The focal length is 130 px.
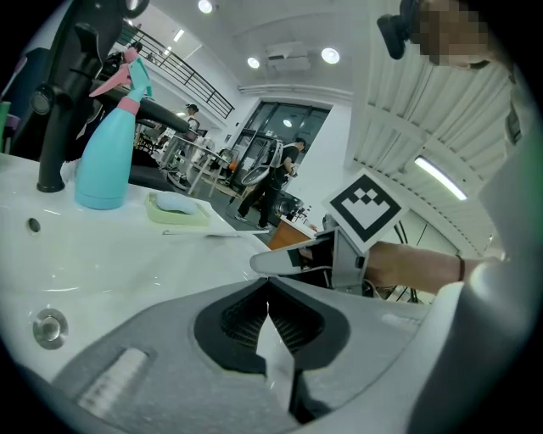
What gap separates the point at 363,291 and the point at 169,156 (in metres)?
2.966

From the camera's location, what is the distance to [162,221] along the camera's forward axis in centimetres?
17.3

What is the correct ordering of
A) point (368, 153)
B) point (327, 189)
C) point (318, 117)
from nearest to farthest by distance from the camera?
point (368, 153)
point (327, 189)
point (318, 117)

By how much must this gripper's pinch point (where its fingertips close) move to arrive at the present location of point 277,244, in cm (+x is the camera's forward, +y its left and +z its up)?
(106.4, -7.5, -22.1)

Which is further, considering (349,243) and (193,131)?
(193,131)

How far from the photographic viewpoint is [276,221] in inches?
120.34

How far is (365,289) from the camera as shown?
106 mm

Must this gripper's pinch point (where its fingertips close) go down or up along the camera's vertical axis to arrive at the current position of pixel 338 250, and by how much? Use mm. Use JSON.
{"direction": "up", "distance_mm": 22}

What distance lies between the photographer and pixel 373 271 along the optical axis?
0.106m

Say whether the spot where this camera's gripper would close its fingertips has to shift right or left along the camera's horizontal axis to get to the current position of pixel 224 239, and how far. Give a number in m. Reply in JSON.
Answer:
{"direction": "left", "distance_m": 0.098}

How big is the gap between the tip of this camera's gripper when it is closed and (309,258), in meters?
0.047

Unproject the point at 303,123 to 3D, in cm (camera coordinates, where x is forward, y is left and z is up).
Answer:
(400.9, -125.2, 335.9)

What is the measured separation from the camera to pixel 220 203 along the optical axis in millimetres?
2322

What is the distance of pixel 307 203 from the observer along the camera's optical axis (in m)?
3.481

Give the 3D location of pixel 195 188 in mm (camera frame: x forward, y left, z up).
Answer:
(2267, 1422, 518)

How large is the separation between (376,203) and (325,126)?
460.2 cm

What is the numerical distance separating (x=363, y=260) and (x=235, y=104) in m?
7.435

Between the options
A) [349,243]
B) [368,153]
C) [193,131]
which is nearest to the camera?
[349,243]

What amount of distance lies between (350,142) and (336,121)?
1.897 meters

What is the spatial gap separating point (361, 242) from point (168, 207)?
0.923 ft

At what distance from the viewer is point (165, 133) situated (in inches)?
129.19

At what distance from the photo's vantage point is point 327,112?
3.645 meters

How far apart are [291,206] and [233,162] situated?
10.784ft

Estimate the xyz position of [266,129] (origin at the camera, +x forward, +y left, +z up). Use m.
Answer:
(4.625, 0.085, 3.488)

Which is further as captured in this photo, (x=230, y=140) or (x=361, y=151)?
(x=230, y=140)

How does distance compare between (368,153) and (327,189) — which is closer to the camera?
(368,153)

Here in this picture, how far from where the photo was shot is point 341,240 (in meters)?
0.106
